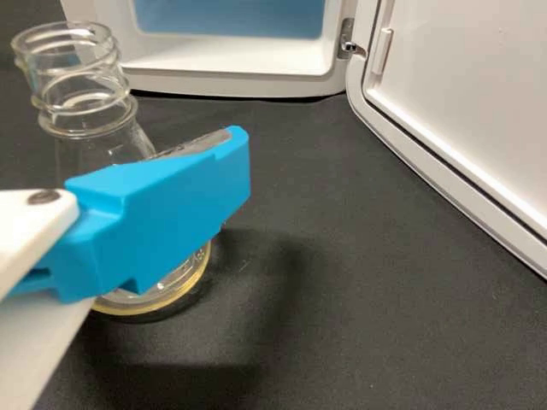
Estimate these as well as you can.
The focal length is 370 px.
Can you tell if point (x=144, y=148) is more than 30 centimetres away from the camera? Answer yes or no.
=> no
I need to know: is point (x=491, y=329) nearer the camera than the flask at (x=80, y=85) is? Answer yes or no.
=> no
